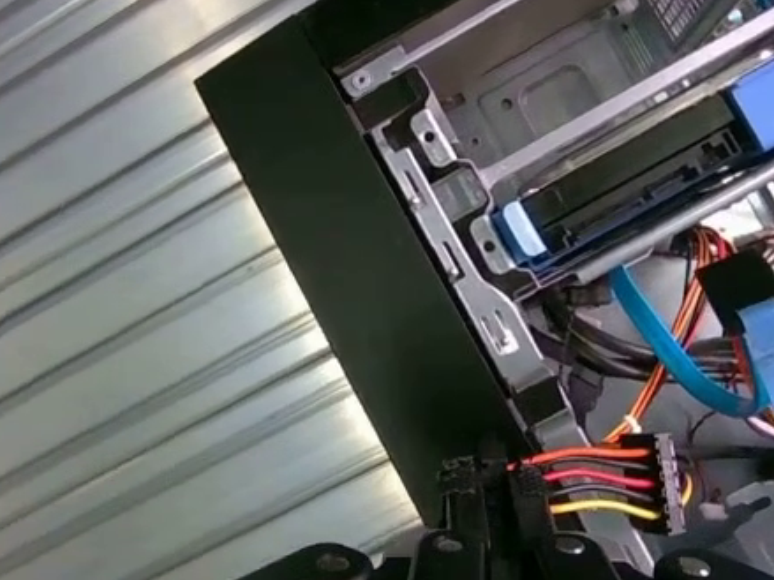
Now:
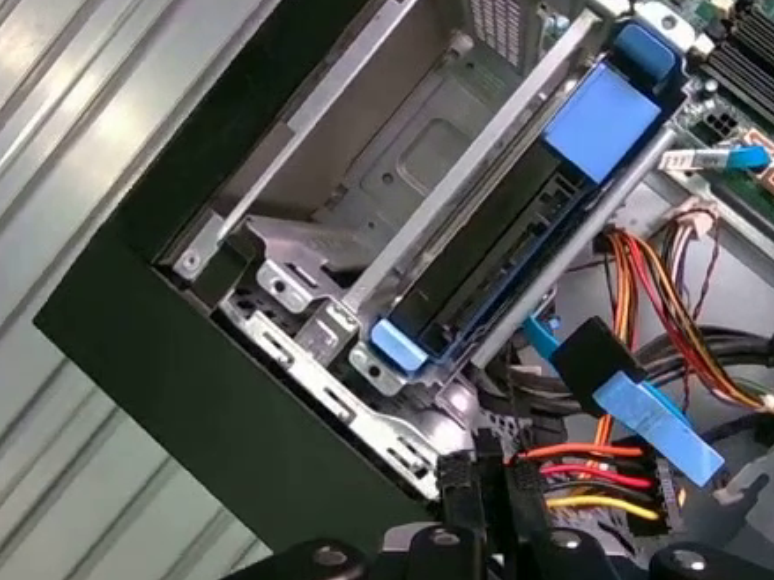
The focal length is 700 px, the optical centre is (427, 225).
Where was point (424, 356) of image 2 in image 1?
[542, 248]
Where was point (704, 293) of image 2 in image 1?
hidden
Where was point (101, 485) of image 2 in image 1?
[132, 287]
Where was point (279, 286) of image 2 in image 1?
[429, 136]
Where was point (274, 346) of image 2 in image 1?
[410, 185]
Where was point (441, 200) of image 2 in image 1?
[608, 113]
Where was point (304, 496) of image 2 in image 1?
[390, 330]
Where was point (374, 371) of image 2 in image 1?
[489, 246]
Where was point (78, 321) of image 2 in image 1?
[235, 93]
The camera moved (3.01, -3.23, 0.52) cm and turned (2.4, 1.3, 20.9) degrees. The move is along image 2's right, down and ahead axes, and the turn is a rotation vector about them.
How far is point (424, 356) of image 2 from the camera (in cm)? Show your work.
Same point in image 1: (542, 248)
Lens distortion: small
With the camera's turn undone = (542, 248) rotated by (-2.4, -1.3, -20.9) degrees = (532, 237)
Parallax in y = 237 - 356 = -119 px
Pixels from centre = 237 - 225 = 12 px
Depth = (focal length * move down - pixels from centre * move ahead) / parallax = (700 * (-3.23) - 12 * 0.52) / (-119) = (-2261 - 6.24) / (-119) = -2267.24 / (-119) = 19.1 cm
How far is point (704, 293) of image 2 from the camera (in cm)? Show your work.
Same point in image 1: hidden, so can't triangulate
Estimated depth ~ 32.9 cm
